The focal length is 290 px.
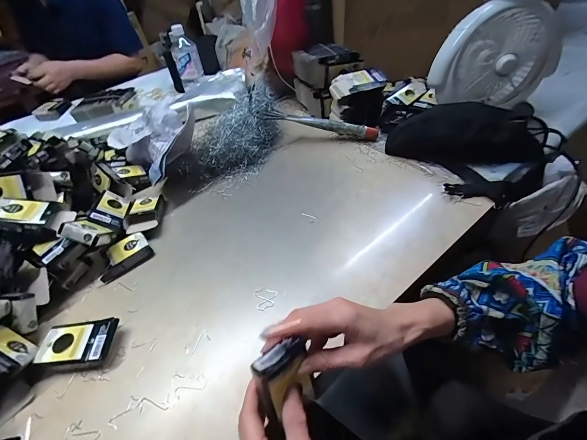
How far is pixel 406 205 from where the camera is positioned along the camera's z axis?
0.530 m

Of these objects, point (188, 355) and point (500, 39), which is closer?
point (188, 355)

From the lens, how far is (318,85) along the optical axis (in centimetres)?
71.4

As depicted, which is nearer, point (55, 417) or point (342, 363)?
point (342, 363)

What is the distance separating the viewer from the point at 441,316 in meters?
0.311

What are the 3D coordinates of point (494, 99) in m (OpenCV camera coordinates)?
(0.486, -0.291, 0.709)

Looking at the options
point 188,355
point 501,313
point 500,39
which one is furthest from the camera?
point 500,39

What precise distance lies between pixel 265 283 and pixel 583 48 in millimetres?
1158

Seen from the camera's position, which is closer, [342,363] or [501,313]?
[342,363]

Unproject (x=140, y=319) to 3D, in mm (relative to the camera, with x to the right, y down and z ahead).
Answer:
(-220, 144, 417)

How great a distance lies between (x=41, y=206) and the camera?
465 millimetres

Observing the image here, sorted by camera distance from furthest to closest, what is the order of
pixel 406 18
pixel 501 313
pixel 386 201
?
pixel 406 18 > pixel 386 201 > pixel 501 313

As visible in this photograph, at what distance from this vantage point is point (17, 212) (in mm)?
443

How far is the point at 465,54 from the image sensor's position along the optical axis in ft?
2.183

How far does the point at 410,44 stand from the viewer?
0.856 metres

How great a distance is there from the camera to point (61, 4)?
1005 millimetres

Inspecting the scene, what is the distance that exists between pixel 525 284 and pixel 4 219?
0.694 m

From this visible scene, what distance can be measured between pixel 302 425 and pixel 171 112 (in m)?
0.621

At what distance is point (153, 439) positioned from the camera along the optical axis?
319 mm

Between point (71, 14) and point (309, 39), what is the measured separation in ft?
3.031

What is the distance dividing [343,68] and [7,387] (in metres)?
0.813

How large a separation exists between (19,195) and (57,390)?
1.053 ft

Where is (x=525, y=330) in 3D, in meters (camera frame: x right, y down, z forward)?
(0.252, 0.120, 0.320)
